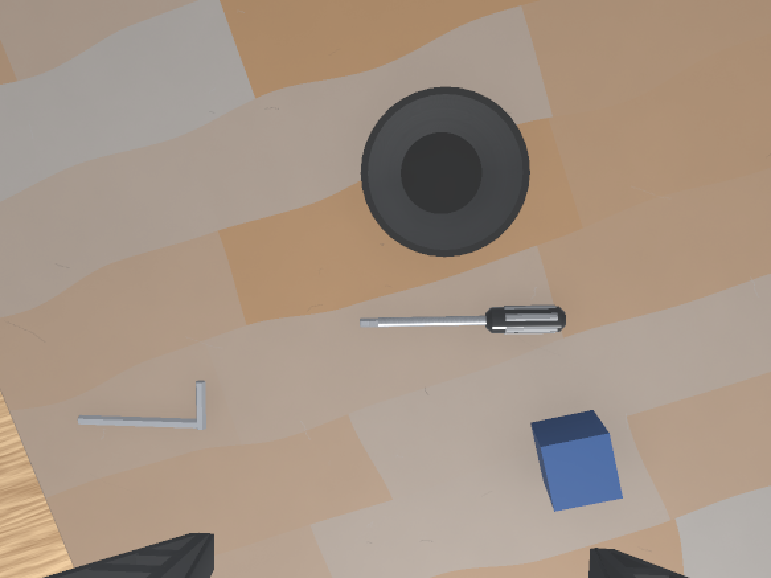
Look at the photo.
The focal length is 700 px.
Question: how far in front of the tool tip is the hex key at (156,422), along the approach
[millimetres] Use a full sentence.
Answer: The fingertips would draw even with the hex key at (156,422) after a forward move of 274 millimetres.

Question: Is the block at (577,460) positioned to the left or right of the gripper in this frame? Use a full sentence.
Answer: Measured against the claw, the block at (577,460) lies right.

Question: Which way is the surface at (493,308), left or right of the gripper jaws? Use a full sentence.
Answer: The side of the gripper that the surface at (493,308) is on is the right.

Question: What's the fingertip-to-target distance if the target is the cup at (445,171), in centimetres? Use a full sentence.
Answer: The Euclidean distance from the gripper fingertips to the cup at (445,171) is 27.8 centimetres.

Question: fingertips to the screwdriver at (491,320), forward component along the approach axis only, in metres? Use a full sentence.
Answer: The gripper's remaining advance to be level with the screwdriver at (491,320) is 0.259 metres.

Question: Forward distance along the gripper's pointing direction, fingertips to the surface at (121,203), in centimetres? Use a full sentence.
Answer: Depth-wise, along the approach, the surface at (121,203) lies in front of the fingers by 27.7 centimetres.

